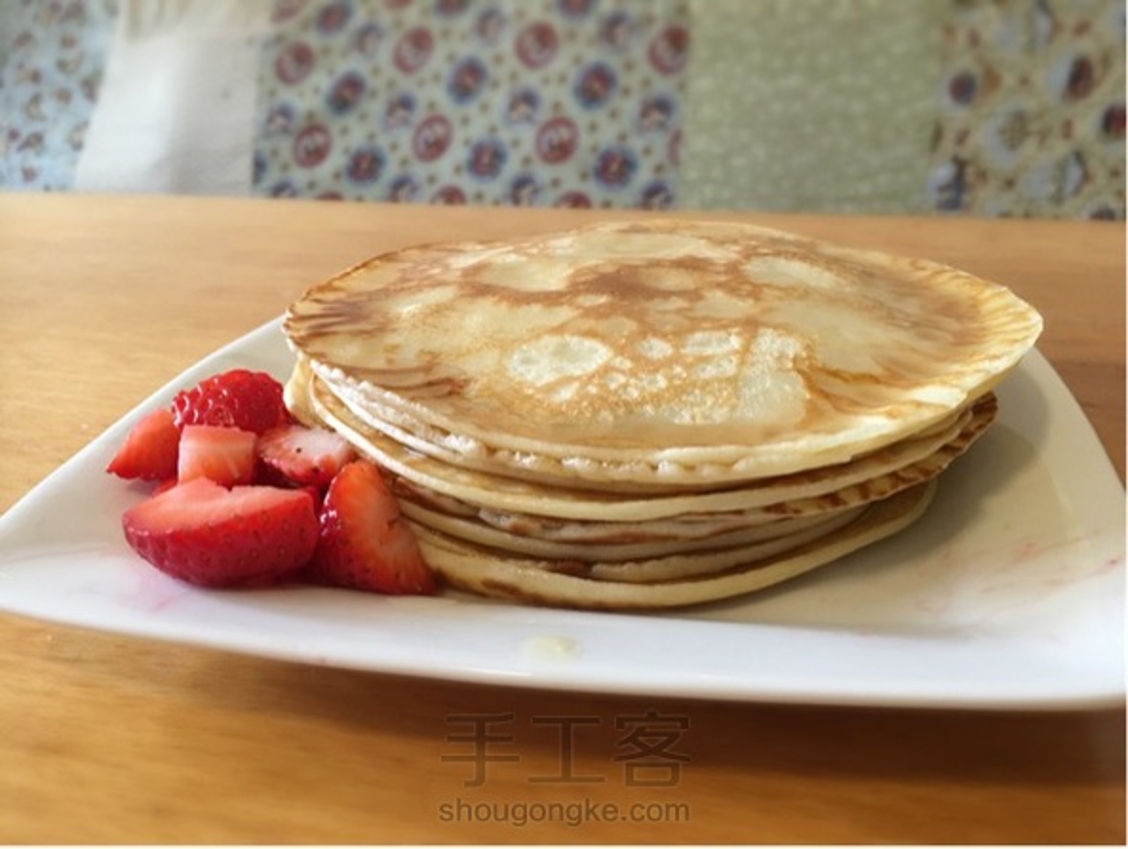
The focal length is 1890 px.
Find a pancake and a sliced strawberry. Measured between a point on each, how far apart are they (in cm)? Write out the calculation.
Pancake: at (662, 347), depth ~ 36.2 cm
Sliced strawberry: at (225, 533), depth ~ 33.3 cm
Gap across the image ~ 8.6 cm
Depth gap = 36.2 - 33.3 = 2.9 cm
Distance = sqrt(gap across the image**2 + depth gap**2) = sqrt(8.6**2 + 2.9**2) = 9.1 cm
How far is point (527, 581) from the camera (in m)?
0.342
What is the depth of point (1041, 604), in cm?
32.5
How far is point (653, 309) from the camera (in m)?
0.379
